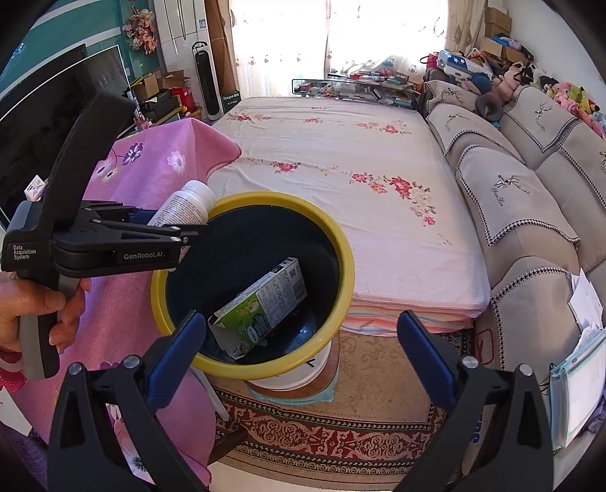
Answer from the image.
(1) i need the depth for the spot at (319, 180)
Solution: around 108.1 cm
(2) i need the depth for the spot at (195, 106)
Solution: around 191.5 cm
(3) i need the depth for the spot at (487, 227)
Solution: around 70.3 cm
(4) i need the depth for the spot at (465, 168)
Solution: around 91.1 cm
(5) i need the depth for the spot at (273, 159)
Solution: around 121.6 cm
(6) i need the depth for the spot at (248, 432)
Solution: around 61.6 cm
